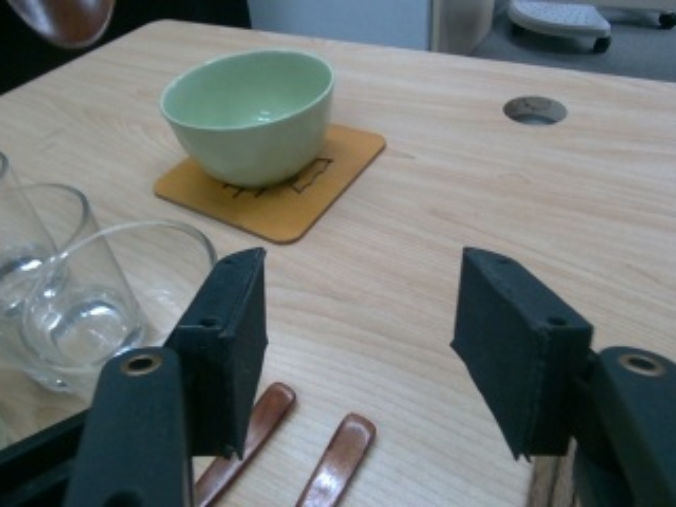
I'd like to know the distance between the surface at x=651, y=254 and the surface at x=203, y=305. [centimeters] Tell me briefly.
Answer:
About 28 centimetres, straight-line.
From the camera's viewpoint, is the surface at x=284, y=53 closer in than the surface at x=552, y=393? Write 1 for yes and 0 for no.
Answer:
0
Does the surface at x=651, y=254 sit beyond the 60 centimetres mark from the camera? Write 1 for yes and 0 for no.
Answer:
0
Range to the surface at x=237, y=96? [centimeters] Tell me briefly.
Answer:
It's 37 centimetres away.
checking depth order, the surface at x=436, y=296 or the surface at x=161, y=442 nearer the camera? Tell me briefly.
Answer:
The surface at x=161, y=442 is in front.
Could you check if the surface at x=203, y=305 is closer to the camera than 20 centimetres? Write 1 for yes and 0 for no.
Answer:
1
